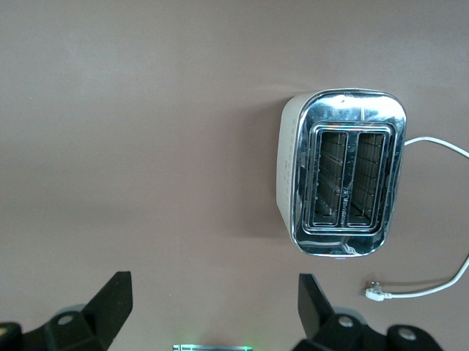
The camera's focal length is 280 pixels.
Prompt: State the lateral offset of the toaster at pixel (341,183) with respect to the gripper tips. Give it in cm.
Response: Right 16.5 cm.

